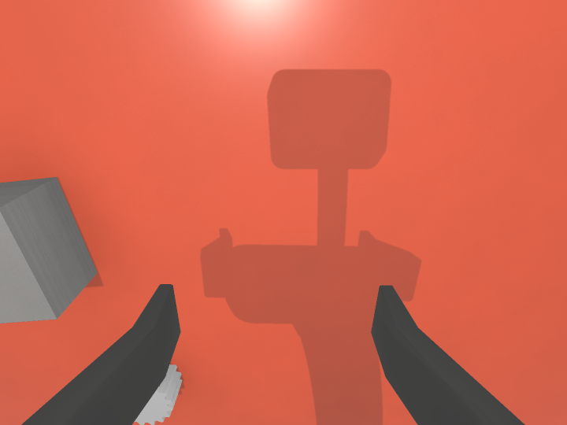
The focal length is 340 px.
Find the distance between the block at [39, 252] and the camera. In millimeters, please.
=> The camera is separated from the block at [39, 252] by 162 millimeters.
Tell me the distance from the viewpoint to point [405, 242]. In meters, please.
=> The distance between the lens and point [405, 242] is 0.192 meters.
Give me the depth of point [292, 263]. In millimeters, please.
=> In camera coordinates, point [292, 263] has a depth of 200 millimeters.
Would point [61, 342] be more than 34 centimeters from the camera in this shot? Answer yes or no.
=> No
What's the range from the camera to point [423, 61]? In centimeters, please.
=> Looking through the camera, point [423, 61] is about 15.1 centimeters away.
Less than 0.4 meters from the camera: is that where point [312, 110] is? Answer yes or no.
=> Yes
